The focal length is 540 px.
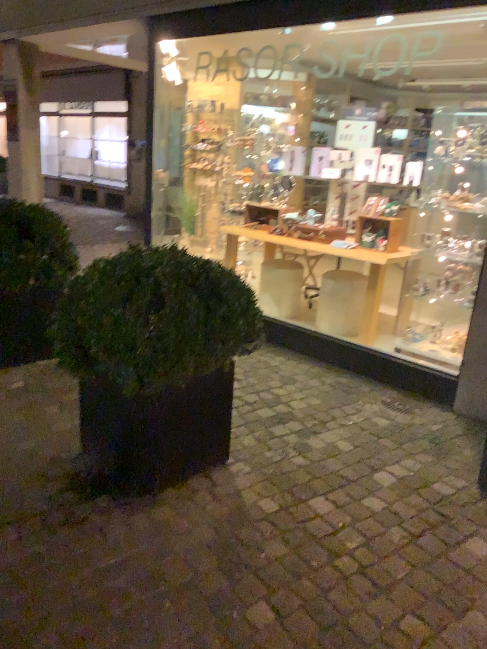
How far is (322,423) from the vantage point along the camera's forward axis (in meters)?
2.87

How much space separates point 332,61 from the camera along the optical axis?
11.3 feet

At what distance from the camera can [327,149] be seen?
4660 millimetres

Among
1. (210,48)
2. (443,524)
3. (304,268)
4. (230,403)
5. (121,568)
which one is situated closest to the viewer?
(121,568)

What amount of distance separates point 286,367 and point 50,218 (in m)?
1.80

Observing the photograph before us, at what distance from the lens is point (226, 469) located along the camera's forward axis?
241cm

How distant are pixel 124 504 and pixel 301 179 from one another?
11.7 ft

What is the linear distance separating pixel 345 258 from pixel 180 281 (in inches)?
103

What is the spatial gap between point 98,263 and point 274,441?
1227 mm

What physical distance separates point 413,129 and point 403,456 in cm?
244

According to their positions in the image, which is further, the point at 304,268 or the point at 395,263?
the point at 304,268

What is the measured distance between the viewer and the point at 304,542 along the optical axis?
196cm

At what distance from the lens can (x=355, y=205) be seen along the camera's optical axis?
4.54 meters

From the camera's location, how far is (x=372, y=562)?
1878mm

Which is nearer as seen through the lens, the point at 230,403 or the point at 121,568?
the point at 121,568

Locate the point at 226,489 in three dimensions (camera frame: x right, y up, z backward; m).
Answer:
(-0.07, -0.73, -2.26)

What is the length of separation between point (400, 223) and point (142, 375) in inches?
111

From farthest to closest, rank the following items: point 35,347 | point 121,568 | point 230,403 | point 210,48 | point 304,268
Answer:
point 304,268 > point 210,48 > point 35,347 > point 230,403 > point 121,568

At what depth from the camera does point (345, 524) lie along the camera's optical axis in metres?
2.07

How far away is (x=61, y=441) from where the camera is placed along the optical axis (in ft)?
8.33

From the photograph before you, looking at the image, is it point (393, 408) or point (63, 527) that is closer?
point (63, 527)

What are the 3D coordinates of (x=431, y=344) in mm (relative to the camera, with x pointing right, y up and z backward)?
(1450, -211, -4117)

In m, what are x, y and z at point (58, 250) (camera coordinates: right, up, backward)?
(-1.14, 0.41, -3.33)
